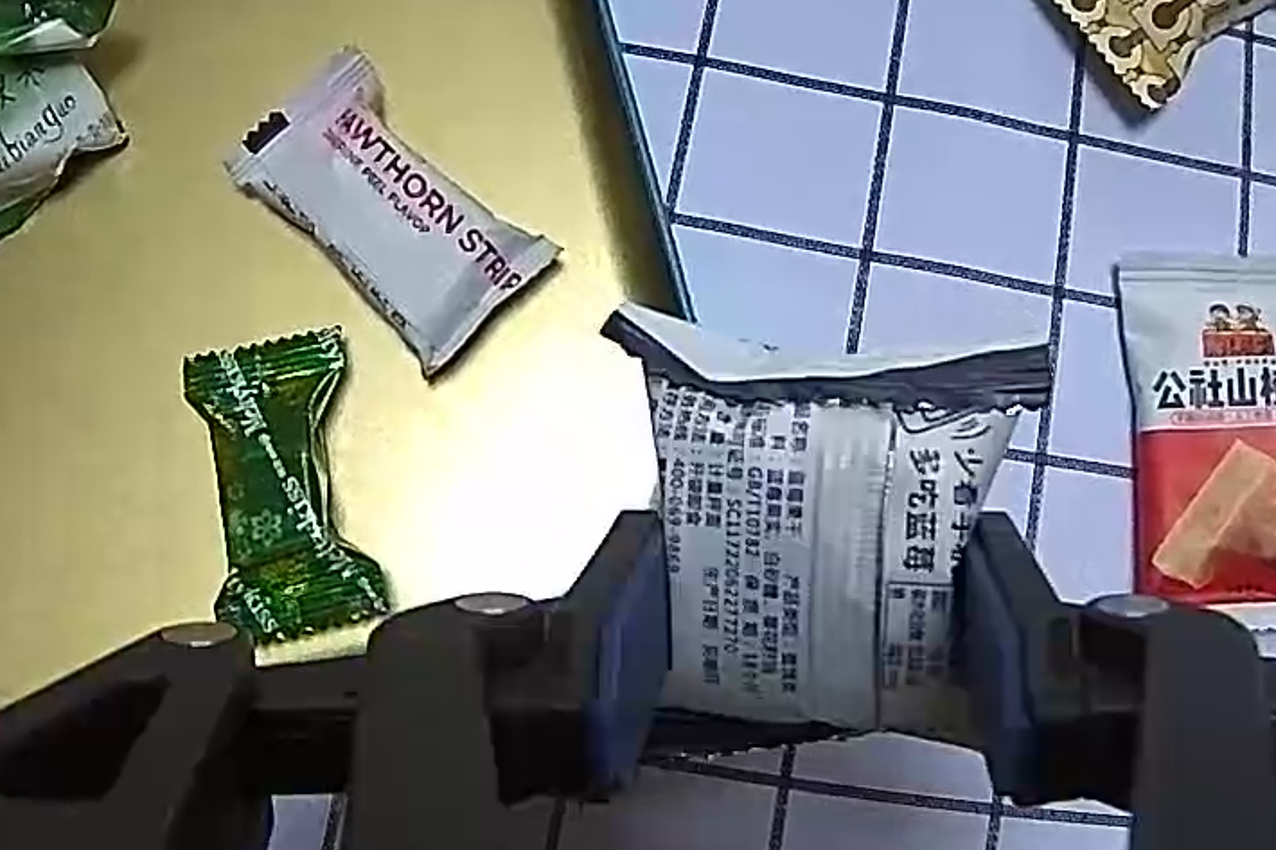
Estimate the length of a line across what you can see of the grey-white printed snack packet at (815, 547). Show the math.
True size ≈ 4.1 cm
Endpoints: (800, 733), (832, 357)
Size in the image = √((832 − 800)² + (733 − 357)²) = 377 px
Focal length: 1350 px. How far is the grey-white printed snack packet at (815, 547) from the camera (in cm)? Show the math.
Depth = focal length × true size ÷ size in the image = 1350 × 4.1 ÷ 377 = 14.7 cm
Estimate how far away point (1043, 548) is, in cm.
26.0
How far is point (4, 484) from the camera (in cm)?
23.4
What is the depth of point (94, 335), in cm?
24.7
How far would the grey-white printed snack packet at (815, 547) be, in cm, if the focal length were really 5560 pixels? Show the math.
Depth = focal length × true size ÷ size in the image = 5560 × 4.1 ÷ 377 = 60.5 cm
